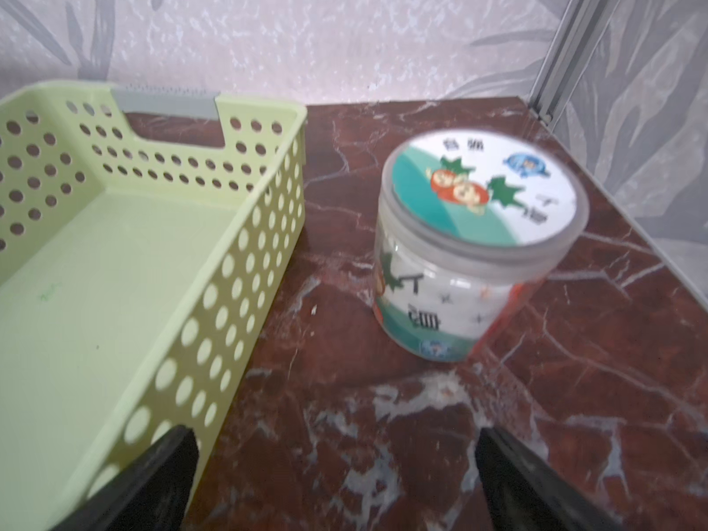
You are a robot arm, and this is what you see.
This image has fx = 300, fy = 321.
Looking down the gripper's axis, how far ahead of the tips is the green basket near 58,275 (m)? Estimated 0.124 m.
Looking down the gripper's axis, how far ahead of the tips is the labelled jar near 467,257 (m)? Estimated 0.039 m.
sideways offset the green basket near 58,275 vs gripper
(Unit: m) It comes to 0.200 m left.
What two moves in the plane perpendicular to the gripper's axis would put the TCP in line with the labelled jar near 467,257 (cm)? Move 4.8 cm right and 4.1 cm up.
